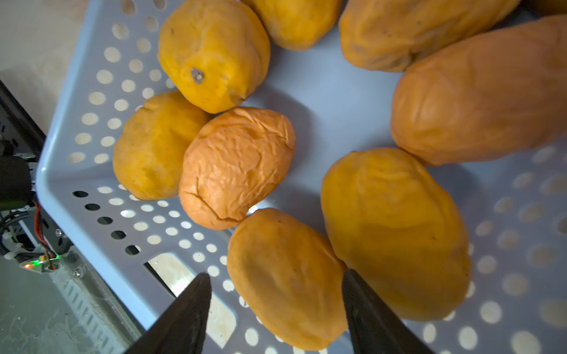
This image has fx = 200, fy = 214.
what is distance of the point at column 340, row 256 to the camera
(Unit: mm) 113
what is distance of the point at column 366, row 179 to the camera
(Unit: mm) 101
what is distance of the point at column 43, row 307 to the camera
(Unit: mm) 275
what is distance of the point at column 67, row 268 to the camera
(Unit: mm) 253
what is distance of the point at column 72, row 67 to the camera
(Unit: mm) 121
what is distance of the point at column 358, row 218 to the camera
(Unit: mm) 99
